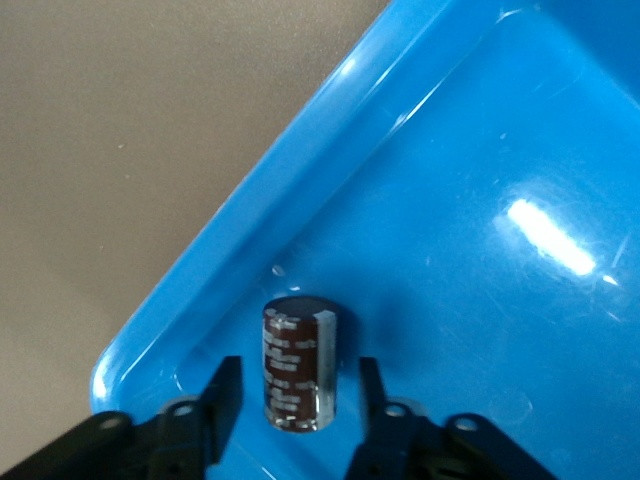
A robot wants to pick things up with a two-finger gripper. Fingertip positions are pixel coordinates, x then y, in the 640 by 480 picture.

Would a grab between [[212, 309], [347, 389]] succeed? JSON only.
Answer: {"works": false, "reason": "blocked"}

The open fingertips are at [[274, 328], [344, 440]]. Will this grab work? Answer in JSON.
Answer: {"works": false, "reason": "finger_hits_object"}

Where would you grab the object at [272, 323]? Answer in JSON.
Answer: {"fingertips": [[253, 345], [369, 356]]}

